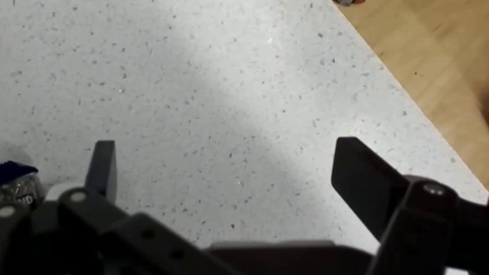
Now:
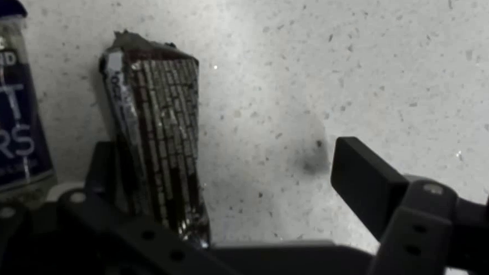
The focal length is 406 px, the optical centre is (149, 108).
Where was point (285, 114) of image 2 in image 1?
[210, 212]
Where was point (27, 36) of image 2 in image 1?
[41, 177]
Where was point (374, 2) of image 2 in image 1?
[263, 132]
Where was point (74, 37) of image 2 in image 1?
[69, 175]
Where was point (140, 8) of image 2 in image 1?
hidden
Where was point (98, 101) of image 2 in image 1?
hidden
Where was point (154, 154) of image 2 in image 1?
hidden
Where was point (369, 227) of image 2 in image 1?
on the gripper
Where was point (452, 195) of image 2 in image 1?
on the gripper
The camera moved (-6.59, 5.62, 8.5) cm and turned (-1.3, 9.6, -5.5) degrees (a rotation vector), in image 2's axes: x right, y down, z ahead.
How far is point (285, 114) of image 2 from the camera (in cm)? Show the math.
Same point in image 1: (210, 212)
Lens distortion: small
With the camera's turn undone = (210, 212) rotated by (1.3, -9.6, 5.5) degrees = (132, 203)
Parallax in x = 132 − 285 = -153 px
Pixels from centre = 132 − 149 = -17 px
Depth = (focal length × move right − pixels from centre × move ahead) ÷ parallax = (406 × (-6.59) − (-17) × 8.5) ÷ (-153) = (-2675.54 − (-144.5)) ÷ (-153) = -2531.04 ÷ (-153) = 16.5 cm
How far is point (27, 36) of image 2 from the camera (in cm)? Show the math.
Same point in image 1: (41, 177)
Lens distortion: small
With the camera's turn undone = (41, 177) rotated by (1.3, -9.6, 5.5) degrees = (-42, 157)
Parallax in y = 157 − 36 = 121 px
Pixels from centre = 157 − 108 = 49 px
Depth = (focal length × move down − pixels from centre × move ahead) ÷ parallax = (406 × 5.62 − 49 × 8.5) ÷ 121 = (2281.72 − 416.5) ÷ 121 = 1865.22 ÷ 121 = 15.4 cm
